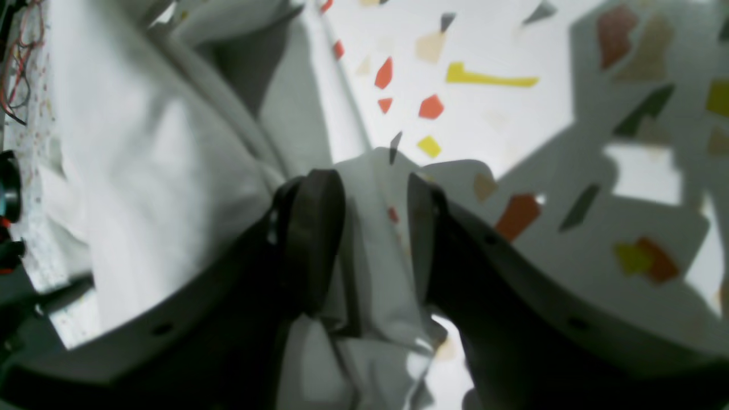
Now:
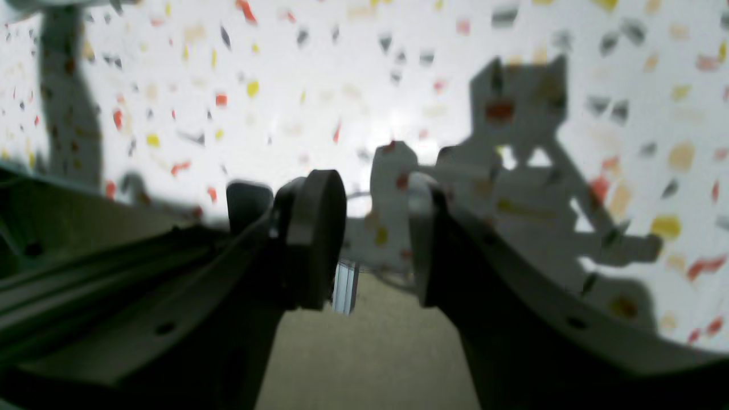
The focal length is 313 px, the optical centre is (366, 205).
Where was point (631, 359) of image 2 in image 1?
on the gripper
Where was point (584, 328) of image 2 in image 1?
on the gripper
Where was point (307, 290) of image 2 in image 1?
on the gripper
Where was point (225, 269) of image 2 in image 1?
on the gripper
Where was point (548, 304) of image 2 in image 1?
on the gripper
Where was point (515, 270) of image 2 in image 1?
on the gripper
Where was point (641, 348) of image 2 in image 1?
on the gripper
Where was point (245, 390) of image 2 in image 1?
on the gripper
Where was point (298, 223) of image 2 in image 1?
on the gripper
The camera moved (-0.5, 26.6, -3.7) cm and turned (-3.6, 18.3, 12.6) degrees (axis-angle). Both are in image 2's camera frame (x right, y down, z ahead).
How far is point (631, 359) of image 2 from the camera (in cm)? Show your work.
In image 1: it moves with the camera, so can't triangulate
Depth ≈ 4.4 cm
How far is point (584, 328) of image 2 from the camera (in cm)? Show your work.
In image 1: it moves with the camera, so can't triangulate
Depth ≈ 5.3 cm
